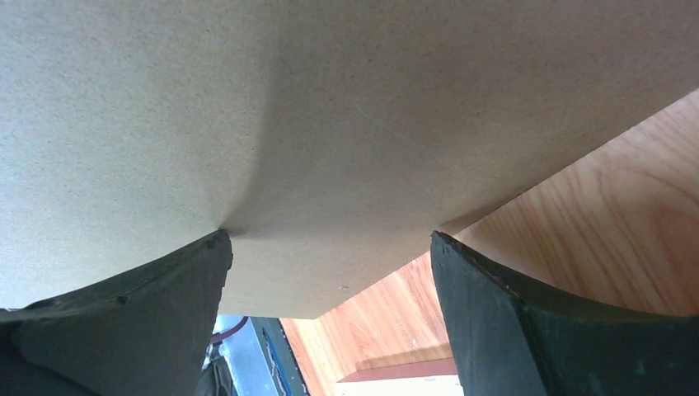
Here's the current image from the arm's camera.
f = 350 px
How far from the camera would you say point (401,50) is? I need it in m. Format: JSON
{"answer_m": 0.071}
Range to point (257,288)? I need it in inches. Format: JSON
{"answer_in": 8.5}
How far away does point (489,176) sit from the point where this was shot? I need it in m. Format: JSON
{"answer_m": 0.115}
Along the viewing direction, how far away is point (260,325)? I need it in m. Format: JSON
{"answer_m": 0.483}
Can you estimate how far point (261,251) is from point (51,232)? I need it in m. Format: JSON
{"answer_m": 0.079}
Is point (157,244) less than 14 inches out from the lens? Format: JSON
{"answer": true}
